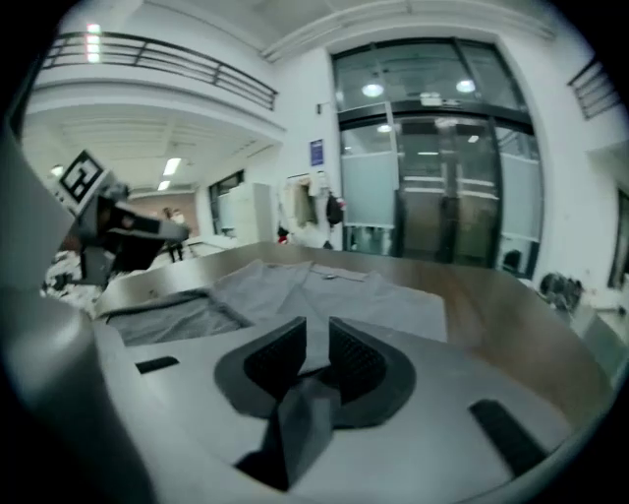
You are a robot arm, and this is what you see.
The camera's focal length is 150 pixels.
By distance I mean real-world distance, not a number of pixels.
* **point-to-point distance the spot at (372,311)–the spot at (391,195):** 241 centimetres
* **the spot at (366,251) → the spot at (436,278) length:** 239 centimetres
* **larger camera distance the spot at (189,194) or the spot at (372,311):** the spot at (189,194)
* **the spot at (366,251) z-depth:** 267 centimetres
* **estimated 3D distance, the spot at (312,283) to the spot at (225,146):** 405 centimetres
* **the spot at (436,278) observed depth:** 34 centimetres
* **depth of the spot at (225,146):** 279 centimetres
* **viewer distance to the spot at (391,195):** 217 centimetres
